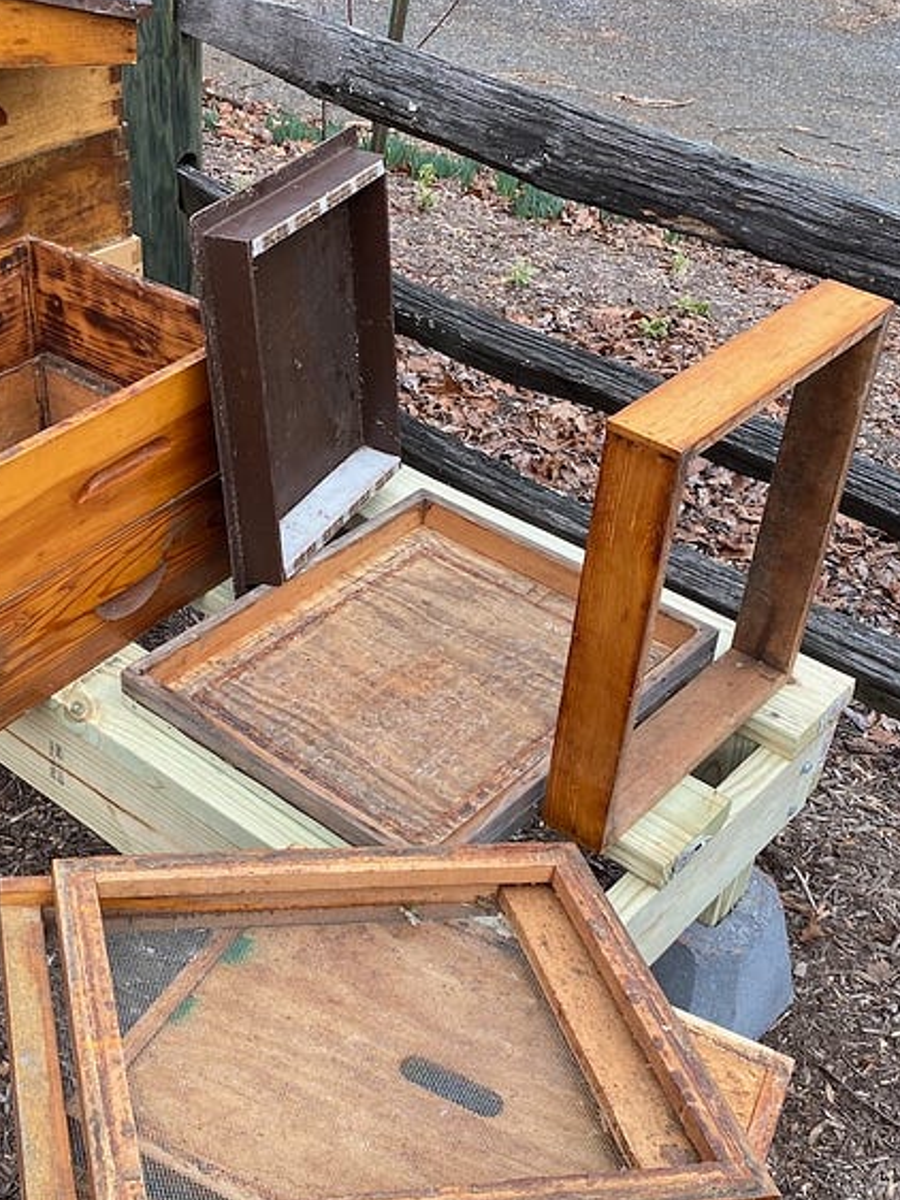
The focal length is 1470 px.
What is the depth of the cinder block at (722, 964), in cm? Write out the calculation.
Edge pixels: (669, 1002), (781, 901)
True size ≈ 29.1 cm
Size in the image = √((781 - 669)² + (1002 - 901)²) = 151 px
Depth = focal length × true size / size in the image = 1470 × 29.1 / 151 = 283.3 cm
